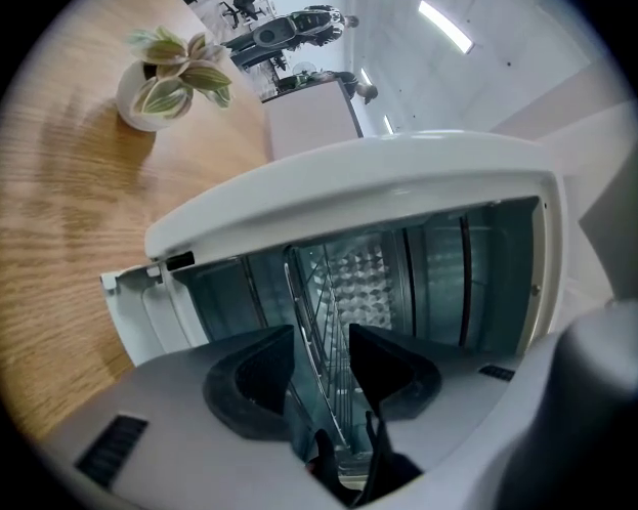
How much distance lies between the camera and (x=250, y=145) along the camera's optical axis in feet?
0.791

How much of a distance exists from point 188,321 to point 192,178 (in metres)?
0.131

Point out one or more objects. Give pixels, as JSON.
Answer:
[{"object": "wire rack", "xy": [320, 288]}]

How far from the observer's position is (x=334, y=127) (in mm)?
333

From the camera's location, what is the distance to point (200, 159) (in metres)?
0.125

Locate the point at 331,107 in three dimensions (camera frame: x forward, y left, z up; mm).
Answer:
(323, -33, 409)

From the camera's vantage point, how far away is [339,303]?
308mm

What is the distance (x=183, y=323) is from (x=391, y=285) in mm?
310

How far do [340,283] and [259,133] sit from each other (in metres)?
0.381

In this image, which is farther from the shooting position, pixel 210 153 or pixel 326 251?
pixel 326 251

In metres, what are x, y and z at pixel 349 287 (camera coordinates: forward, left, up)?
(0.301, -0.061, -0.065)

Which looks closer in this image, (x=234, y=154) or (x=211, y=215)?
(x=211, y=215)

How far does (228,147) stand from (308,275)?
0.258 metres

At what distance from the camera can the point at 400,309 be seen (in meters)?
0.288

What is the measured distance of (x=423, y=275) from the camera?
0.223m

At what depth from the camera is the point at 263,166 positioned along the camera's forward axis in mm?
45

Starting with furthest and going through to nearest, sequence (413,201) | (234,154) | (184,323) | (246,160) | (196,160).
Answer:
1. (246,160)
2. (234,154)
3. (196,160)
4. (184,323)
5. (413,201)

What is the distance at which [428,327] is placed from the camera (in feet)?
0.745
